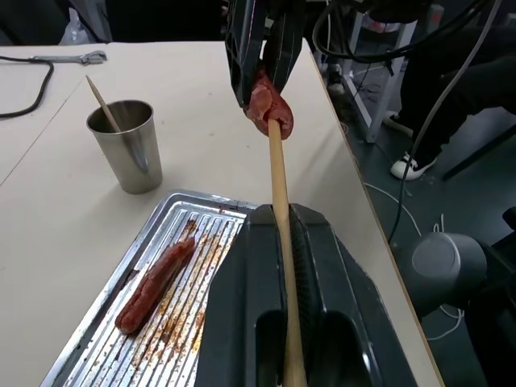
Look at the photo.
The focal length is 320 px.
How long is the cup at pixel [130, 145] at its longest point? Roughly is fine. 0.10 m
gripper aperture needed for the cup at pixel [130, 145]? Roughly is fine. 0.05 m
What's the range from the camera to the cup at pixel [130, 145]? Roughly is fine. 0.31 m
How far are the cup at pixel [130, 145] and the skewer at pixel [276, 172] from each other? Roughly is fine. 0.24 m
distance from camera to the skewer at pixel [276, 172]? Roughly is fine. 0.11 m
